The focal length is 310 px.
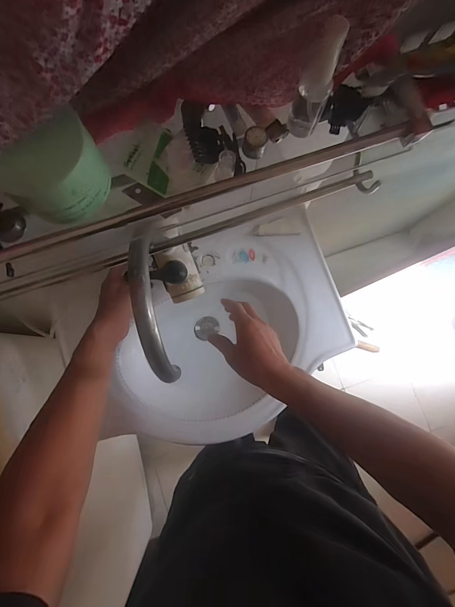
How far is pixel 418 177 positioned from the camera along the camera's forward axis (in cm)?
113.7

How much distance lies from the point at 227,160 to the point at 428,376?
1475mm

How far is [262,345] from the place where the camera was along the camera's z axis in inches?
16.80

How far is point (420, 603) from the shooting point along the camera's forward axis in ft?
0.75

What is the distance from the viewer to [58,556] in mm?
287

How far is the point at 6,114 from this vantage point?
20.7 cm

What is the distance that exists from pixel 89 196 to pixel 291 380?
314 mm

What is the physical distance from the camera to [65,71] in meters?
0.19

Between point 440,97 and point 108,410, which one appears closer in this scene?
point 440,97

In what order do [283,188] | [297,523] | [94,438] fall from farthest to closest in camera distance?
[283,188]
[94,438]
[297,523]

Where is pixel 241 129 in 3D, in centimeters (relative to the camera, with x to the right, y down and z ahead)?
(1.4, -17.1, 30.2)

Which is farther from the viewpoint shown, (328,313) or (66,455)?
(328,313)

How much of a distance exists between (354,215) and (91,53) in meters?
1.28

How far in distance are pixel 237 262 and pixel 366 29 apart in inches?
18.17

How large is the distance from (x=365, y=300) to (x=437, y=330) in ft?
1.15

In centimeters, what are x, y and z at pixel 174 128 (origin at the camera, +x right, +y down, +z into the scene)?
(-5.2, -17.3, 30.5)

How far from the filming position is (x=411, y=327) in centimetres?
149.2

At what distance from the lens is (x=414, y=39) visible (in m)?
0.34

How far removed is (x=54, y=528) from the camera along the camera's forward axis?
0.977ft

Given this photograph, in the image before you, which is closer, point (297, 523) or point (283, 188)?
point (297, 523)

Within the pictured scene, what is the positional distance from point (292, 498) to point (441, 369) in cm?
131.4

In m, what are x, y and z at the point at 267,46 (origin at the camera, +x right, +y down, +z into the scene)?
(0.035, -0.223, 0.267)

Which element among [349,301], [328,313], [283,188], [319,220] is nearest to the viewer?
[283,188]
